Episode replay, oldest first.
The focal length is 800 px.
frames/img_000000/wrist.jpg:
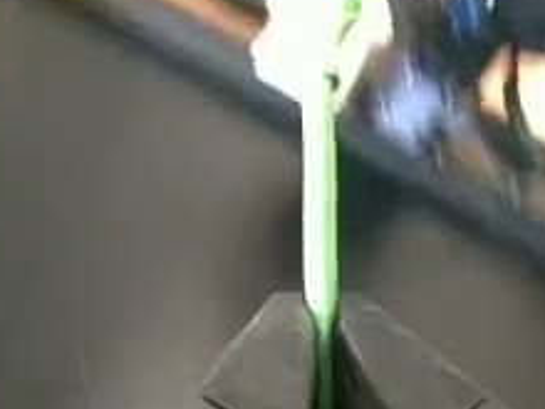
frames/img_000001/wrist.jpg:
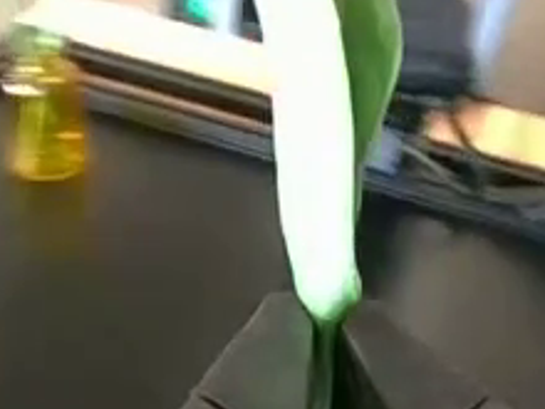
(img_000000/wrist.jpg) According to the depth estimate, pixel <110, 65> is 418 mm from the camera.
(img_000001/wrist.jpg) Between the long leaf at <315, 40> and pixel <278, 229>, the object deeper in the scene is pixel <278, 229>.
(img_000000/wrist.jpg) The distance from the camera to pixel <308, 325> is 92 mm.
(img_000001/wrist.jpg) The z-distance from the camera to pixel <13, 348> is 524 mm.
